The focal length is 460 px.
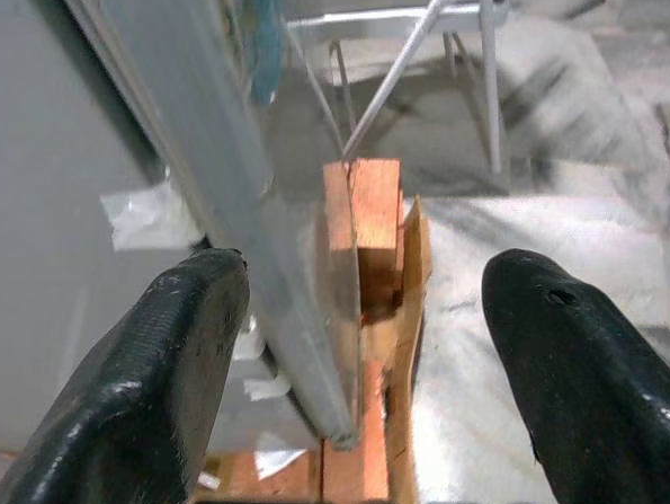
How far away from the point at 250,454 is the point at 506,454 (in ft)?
1.336

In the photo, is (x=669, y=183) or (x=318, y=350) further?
(x=669, y=183)

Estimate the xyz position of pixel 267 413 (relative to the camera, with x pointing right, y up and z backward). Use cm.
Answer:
(-6.5, -15.5, -44.6)

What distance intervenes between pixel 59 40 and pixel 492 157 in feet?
3.316

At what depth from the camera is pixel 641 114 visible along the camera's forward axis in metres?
1.148

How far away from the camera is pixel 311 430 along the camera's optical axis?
506 mm

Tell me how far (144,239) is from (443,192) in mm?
917

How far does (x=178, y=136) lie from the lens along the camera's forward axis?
6.44 inches

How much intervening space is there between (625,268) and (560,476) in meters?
0.978

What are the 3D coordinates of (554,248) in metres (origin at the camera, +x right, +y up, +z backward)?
(0.445, 0.007, -0.932)

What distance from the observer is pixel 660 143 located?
1.081 meters

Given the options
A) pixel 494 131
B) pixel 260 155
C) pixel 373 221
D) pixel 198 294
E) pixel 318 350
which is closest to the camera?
pixel 198 294

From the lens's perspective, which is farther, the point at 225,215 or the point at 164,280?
the point at 225,215

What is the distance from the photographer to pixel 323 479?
2.230 ft

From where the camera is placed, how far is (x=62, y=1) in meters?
0.128

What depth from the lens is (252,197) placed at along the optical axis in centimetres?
20.0

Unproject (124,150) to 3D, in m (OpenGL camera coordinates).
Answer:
(-0.075, 0.036, -0.165)

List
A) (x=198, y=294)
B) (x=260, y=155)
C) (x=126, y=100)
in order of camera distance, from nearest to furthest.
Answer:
1. (x=198, y=294)
2. (x=126, y=100)
3. (x=260, y=155)

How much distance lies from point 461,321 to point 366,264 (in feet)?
0.754

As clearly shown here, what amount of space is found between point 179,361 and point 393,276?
0.746 m

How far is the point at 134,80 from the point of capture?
143 millimetres

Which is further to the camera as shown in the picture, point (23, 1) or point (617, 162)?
point (617, 162)

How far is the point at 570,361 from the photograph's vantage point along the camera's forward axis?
0.068 meters
